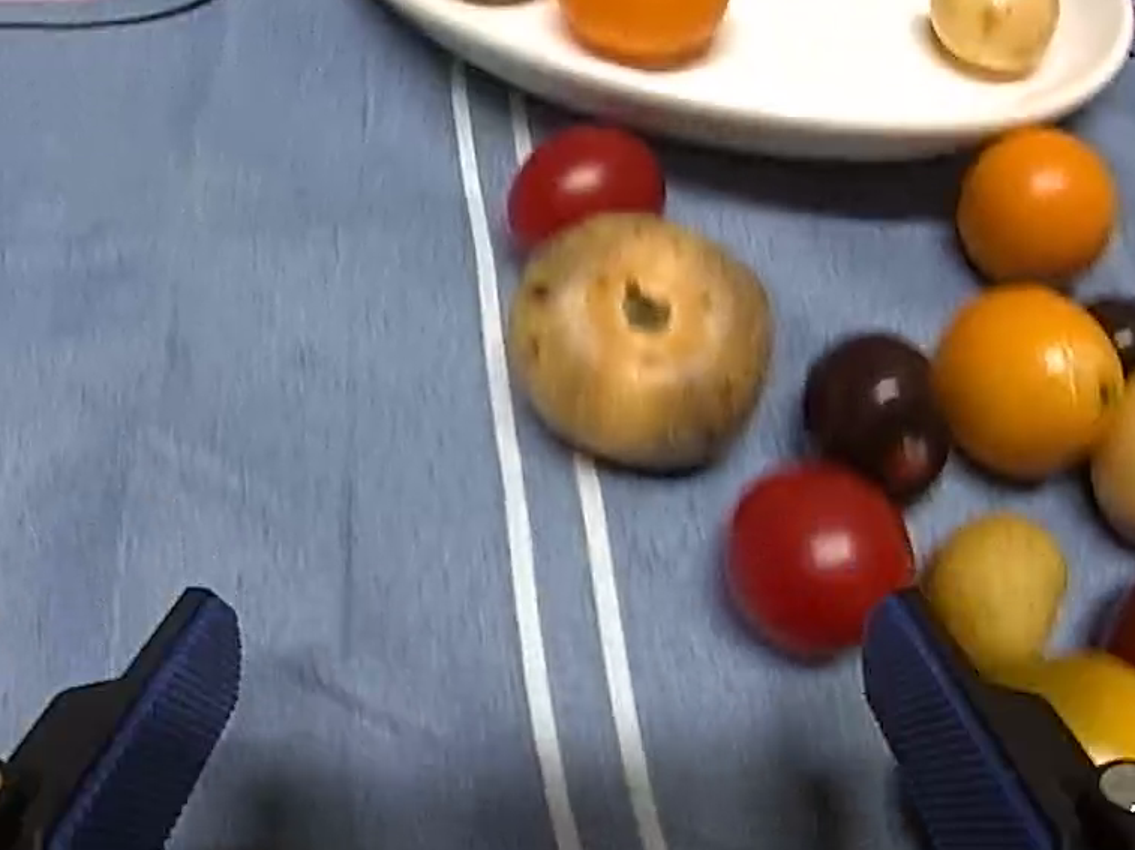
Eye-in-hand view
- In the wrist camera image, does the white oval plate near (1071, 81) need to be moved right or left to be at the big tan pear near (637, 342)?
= left
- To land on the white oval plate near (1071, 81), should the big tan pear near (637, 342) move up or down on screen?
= up
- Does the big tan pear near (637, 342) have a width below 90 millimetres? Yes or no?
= Yes.
